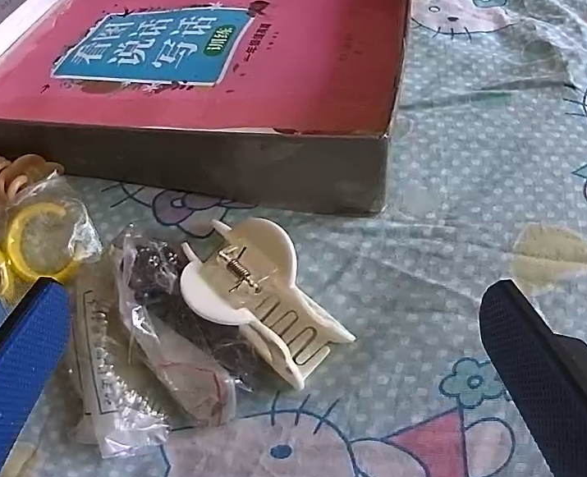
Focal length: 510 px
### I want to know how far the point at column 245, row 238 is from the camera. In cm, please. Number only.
17.4

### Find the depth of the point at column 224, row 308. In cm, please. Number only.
16.3

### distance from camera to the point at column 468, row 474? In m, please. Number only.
0.144

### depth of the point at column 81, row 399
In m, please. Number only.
0.169

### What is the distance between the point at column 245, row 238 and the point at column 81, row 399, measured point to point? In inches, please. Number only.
3.4

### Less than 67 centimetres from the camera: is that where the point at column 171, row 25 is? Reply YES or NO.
YES

